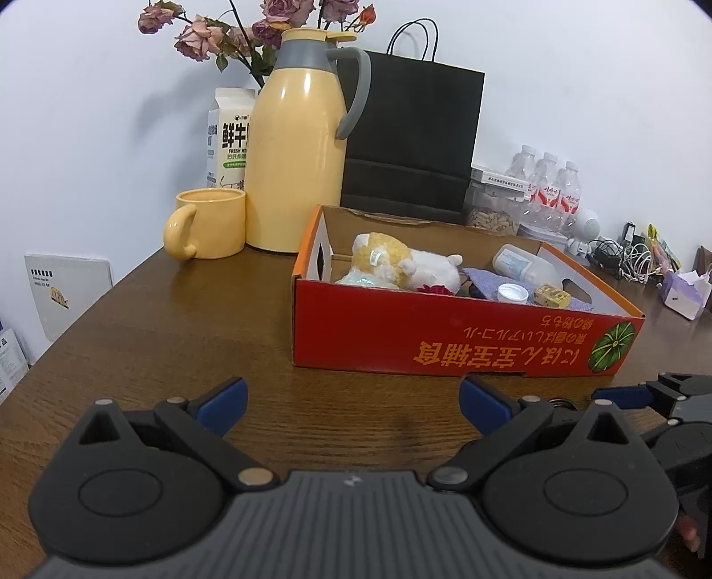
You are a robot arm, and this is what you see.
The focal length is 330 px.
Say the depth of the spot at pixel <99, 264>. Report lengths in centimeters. ~69.6 cm
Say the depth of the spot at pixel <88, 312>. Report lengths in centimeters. ~25.1 cm
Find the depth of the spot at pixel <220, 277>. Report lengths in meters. ~0.354 m
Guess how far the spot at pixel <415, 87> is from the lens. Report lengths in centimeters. ~47.3 cm
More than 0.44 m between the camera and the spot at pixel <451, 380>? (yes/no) no
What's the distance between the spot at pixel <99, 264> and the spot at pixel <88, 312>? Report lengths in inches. ~24.4 in
